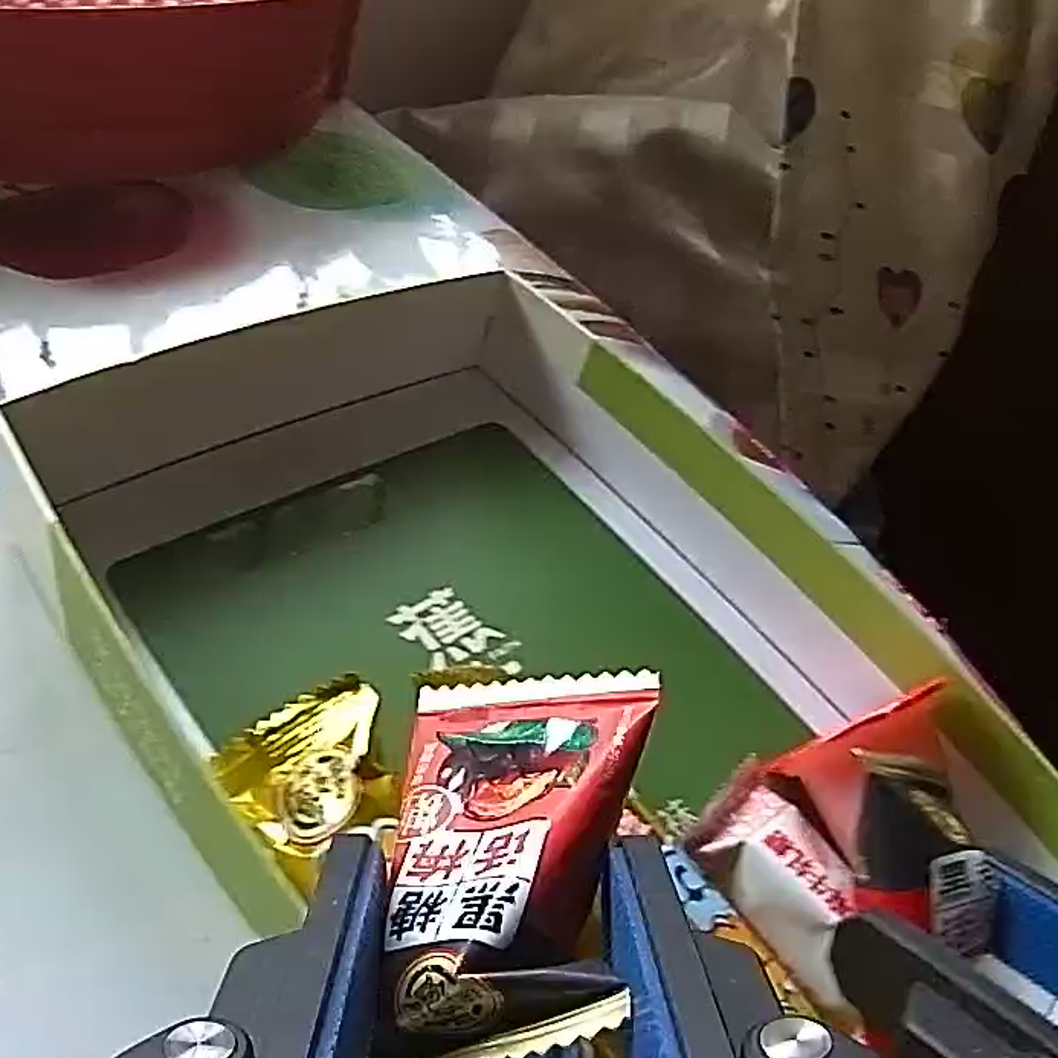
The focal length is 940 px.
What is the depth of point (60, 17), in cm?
25.5
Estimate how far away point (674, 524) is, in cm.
24.4
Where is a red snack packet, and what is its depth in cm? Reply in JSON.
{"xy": [521, 771], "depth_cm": 11.4}
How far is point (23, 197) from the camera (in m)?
0.29
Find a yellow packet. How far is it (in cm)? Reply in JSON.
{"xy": [301, 777], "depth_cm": 16.0}
